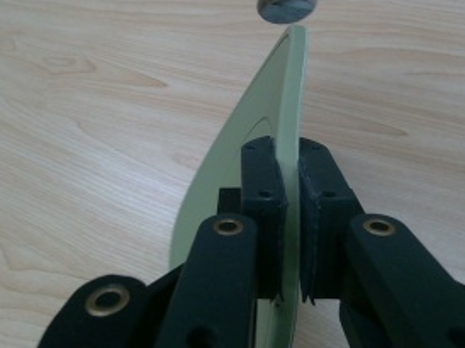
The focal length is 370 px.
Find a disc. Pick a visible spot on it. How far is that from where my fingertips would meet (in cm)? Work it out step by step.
Where the fingertips would meet: at (278, 165), depth: about 11.2 cm
Disc: at (287, 2), depth: about 32.7 cm
Forward = object depth - fingertip depth = 32.7 - 11.2 = 21.5 cm
Right of the fingertips: about 2.6 cm
Down from the fingertips: about -13.2 cm
Straight-line distance = sqrt(forward^2 + right^2 + down^2) = sqrt(21.5^2 + 2.6^2 + (-13.2)^2) = 25.4 cm
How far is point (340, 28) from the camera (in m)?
0.282
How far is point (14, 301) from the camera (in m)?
0.228
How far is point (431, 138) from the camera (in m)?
0.227
